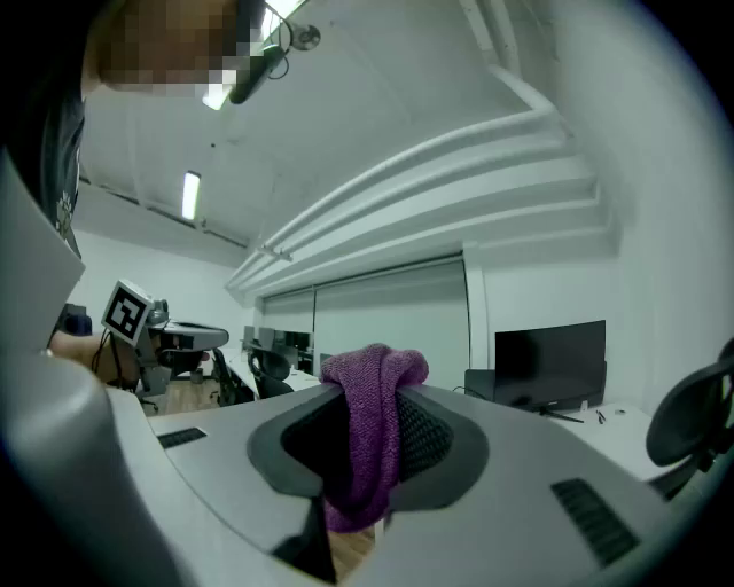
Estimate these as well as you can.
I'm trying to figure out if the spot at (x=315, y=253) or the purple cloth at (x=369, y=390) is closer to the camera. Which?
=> The purple cloth at (x=369, y=390) is nearer the lens.
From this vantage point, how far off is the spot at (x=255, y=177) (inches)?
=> I'd say 80 in.
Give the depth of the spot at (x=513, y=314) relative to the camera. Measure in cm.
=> Approximately 82 cm.
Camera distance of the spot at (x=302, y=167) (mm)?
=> About 1982 mm.
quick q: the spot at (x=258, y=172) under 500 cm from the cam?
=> yes
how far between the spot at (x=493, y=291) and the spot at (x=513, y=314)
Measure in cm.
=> 18 cm or so.
